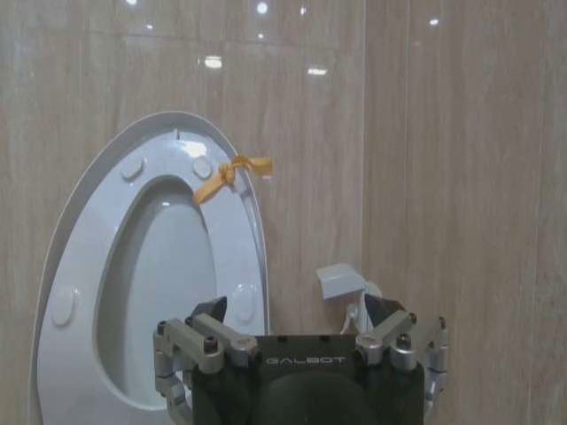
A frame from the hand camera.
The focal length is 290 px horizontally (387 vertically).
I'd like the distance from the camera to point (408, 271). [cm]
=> 58.1 cm
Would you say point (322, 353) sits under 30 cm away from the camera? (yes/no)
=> yes
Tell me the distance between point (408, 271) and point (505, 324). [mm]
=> 229 mm
